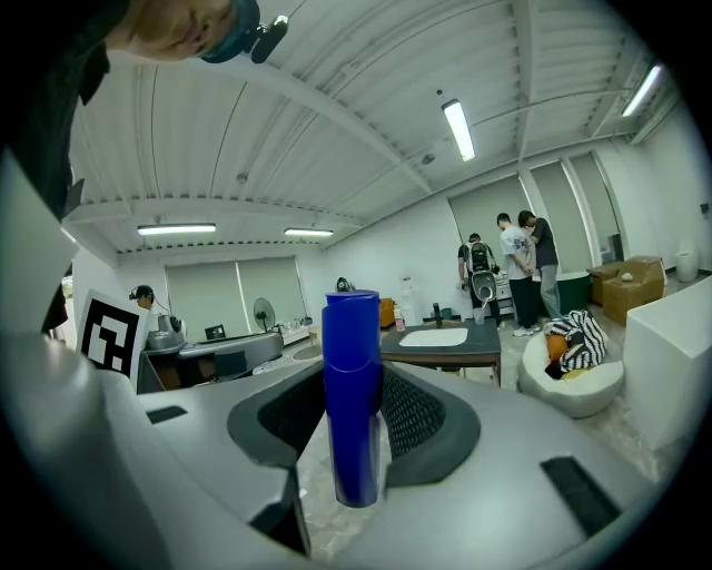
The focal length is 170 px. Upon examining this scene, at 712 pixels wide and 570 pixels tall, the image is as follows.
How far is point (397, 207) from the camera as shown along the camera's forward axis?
11.468 ft

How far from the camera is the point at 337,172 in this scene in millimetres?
2158

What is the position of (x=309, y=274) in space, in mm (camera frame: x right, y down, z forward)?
(-1392, -233, 4971)

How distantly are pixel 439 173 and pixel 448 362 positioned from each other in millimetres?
3223

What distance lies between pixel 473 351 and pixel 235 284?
15.035 feet

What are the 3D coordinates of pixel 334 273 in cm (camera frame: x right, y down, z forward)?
(-68.0, -27.9, 526.3)

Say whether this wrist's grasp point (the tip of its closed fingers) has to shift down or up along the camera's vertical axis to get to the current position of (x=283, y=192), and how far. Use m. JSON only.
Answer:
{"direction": "up", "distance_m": 1.423}

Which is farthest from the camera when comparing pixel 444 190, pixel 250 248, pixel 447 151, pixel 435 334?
pixel 250 248

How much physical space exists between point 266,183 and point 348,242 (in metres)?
2.988

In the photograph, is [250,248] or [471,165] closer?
[471,165]

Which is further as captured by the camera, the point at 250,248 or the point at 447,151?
the point at 250,248

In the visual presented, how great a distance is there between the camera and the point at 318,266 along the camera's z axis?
5234 mm

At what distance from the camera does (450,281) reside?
10.410 feet

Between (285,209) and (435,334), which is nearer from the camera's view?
(435,334)

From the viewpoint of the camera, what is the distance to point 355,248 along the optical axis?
4.622 metres

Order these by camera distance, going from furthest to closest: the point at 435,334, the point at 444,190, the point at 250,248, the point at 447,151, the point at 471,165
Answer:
the point at 250,248, the point at 444,190, the point at 471,165, the point at 447,151, the point at 435,334

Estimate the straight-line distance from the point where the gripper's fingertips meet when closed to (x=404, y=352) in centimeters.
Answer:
92.3

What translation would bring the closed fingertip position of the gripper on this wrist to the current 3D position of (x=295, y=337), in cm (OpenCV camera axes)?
(-158.5, 141.9, 405.4)

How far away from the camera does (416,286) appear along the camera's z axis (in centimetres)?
363.3

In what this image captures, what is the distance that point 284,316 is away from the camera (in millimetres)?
4326

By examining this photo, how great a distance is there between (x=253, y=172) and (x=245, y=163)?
7.17 inches

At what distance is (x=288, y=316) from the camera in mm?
4420

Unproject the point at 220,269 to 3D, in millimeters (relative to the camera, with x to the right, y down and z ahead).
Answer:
(-3239, -291, 3390)

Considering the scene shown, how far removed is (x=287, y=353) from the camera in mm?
3516

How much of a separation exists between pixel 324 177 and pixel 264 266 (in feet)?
9.869

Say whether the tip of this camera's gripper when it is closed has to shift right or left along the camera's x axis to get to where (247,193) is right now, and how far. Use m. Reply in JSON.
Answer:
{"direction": "left", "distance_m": 1.547}

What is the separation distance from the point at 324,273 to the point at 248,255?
2.313 metres
